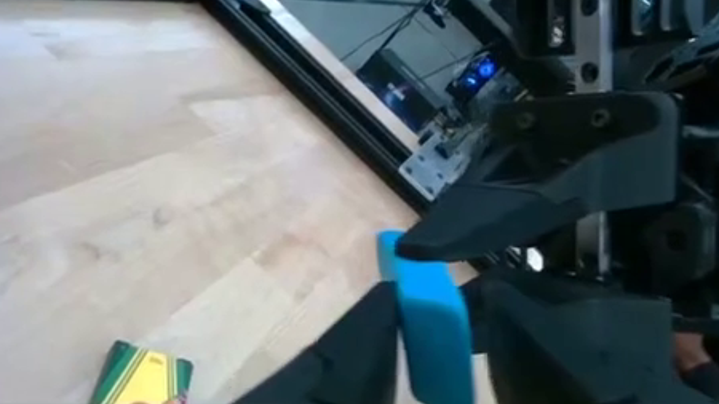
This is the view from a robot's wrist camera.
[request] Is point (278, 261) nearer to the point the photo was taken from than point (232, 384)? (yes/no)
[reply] no
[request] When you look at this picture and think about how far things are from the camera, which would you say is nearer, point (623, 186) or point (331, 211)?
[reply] point (623, 186)
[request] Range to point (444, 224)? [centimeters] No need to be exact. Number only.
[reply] 12
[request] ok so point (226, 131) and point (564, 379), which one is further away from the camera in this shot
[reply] point (226, 131)
